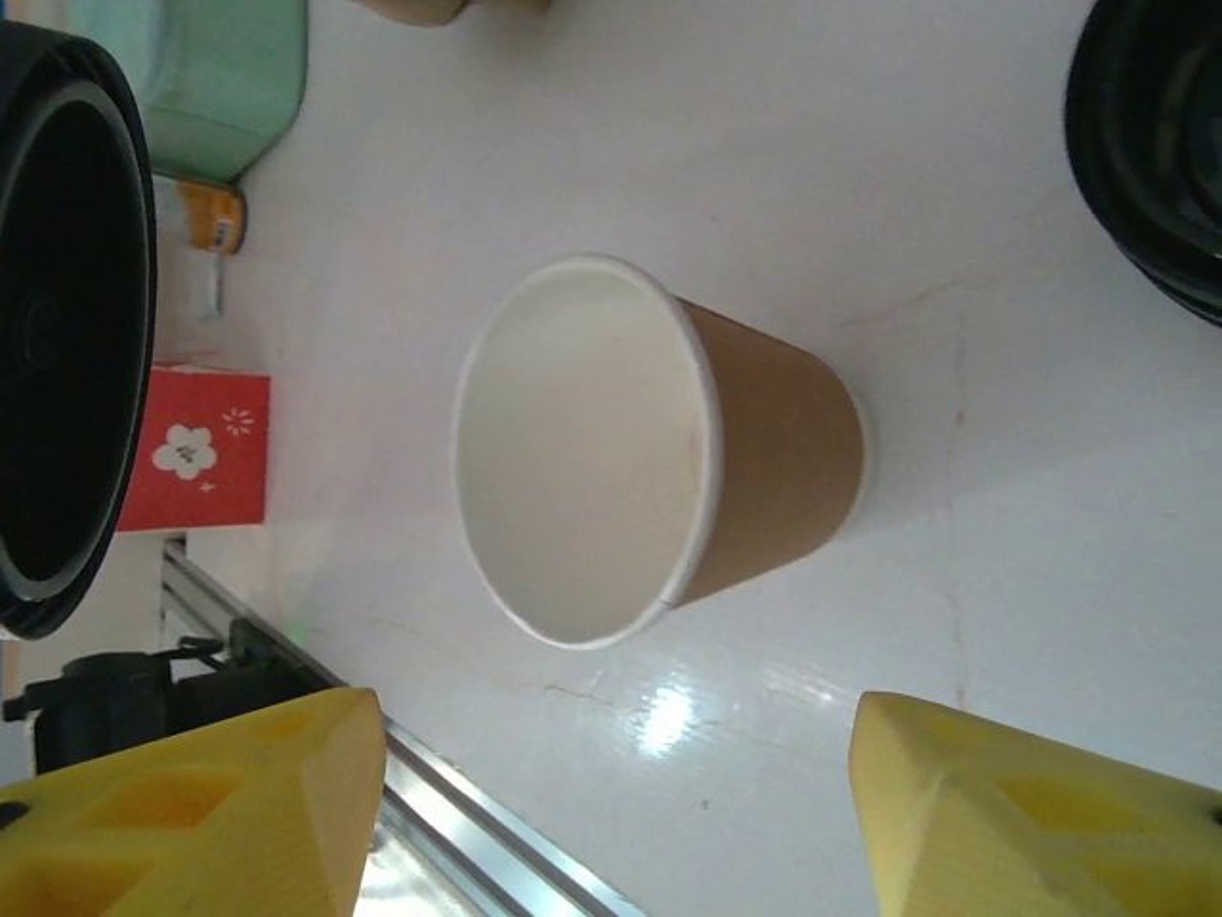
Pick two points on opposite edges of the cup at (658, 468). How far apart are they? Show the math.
Actual size ~ 7.9 cm
Opposite edges: (564, 261), (714, 591)
Size in pixels = sqrt((714 - 564)**2 + (591 - 261)**2) = 362 px
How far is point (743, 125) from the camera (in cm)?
24.3
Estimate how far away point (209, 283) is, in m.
0.613
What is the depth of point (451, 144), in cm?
36.5
